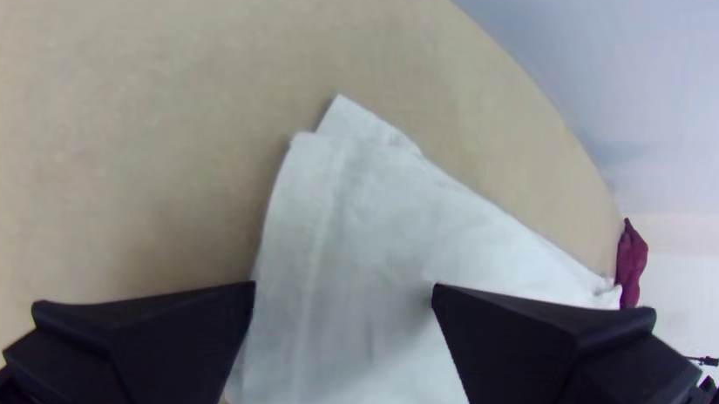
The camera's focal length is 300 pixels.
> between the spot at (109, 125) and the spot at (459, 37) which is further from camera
The spot at (459, 37), it's more distant.
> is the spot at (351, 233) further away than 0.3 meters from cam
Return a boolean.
False
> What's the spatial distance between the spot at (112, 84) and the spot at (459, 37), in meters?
Roughly 0.226 meters in a straight line.
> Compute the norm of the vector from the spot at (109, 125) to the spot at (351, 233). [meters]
Best guess: 0.118 meters.
